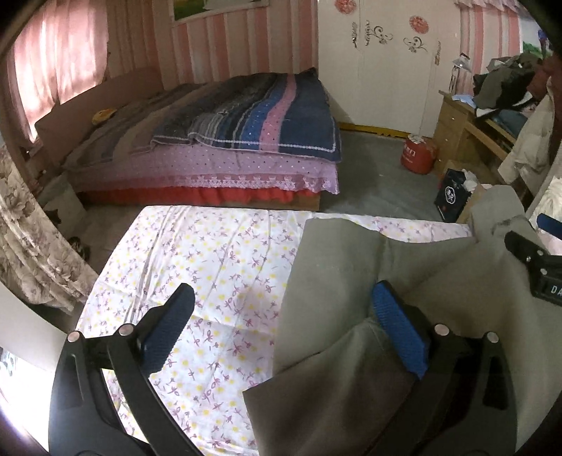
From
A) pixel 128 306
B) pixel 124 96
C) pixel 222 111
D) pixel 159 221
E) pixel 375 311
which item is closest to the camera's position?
pixel 375 311

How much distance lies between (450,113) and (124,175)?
241.7 cm

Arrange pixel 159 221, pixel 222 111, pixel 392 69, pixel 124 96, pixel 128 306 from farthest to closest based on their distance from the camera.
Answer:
pixel 124 96 → pixel 392 69 → pixel 222 111 → pixel 159 221 → pixel 128 306

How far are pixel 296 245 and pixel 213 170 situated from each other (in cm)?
97.2

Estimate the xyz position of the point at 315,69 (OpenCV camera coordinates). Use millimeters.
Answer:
(386, -1763, 1987)

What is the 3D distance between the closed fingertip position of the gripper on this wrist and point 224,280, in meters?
0.045

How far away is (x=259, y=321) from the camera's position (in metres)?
0.128

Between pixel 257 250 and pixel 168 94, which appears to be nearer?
pixel 257 250

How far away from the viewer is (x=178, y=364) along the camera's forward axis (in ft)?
0.347

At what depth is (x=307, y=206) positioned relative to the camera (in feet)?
3.762

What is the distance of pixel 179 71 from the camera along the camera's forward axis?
2226 mm

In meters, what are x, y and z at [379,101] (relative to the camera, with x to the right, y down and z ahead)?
(1.031, -1.291, 1.833)

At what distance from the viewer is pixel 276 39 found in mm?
1912

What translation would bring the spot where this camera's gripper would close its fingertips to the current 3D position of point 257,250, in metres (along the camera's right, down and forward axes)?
(-0.018, -0.015, 0.038)

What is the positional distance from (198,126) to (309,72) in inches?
72.63

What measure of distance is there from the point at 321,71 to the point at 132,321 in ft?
7.641

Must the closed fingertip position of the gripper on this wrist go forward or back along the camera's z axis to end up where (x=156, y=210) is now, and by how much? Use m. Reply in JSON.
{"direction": "forward", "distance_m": 0.081}

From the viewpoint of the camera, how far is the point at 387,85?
5.523 ft

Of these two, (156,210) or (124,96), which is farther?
(124,96)

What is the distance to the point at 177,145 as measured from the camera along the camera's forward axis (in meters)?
0.938

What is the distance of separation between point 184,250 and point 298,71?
2834mm

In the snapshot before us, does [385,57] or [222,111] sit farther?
[385,57]

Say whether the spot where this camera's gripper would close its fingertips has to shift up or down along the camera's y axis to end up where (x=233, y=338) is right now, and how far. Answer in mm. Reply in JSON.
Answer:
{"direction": "down", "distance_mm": 37}

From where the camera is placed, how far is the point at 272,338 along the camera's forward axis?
0.120m

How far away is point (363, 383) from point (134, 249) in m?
0.211

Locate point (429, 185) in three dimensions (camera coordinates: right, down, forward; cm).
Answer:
(121.1, -32.3, 145.3)

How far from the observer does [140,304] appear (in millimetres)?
134
